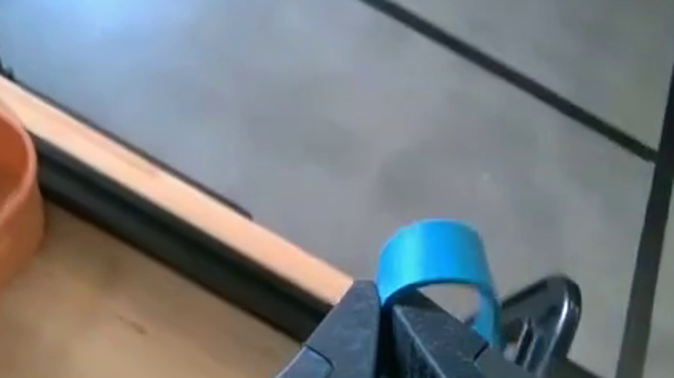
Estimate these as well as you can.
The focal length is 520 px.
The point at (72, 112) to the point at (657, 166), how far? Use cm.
170.0 centimeters.
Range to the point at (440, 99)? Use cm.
155.1 centimeters.
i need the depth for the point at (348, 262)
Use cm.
122.0 centimeters.
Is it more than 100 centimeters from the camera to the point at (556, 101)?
Yes.
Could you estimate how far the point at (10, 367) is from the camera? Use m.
0.216 meters.
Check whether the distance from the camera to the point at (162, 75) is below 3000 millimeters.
Yes.
